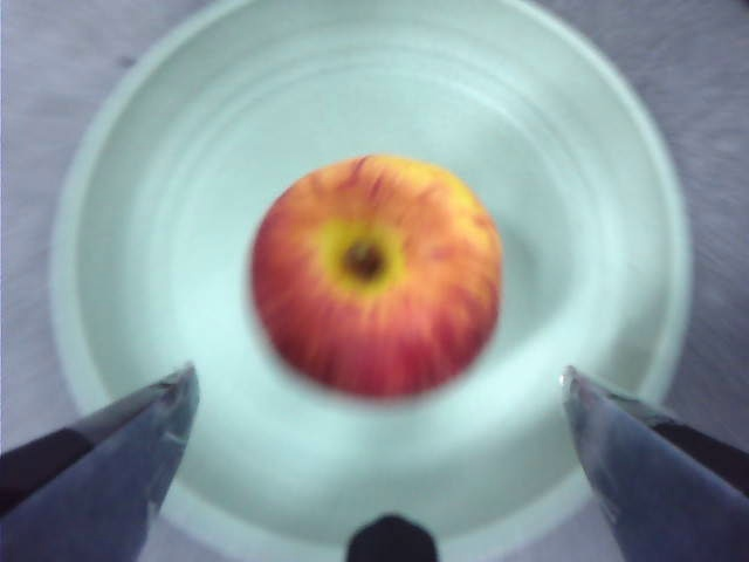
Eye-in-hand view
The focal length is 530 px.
From the camera's view, to reach the apple located at column 376, row 264, which way must the green plate located at column 263, row 93 travel horizontally?
Right

To be placed on the green plate located at column 263, row 93, does the apple located at column 376, row 264 have to go down or up in the frame?
Up

Suppose the apple located at column 376, row 264 doesn't move. Would the green plate located at column 263, row 93 have to travel farther from the camera or closer to the camera to reach it?
Closer

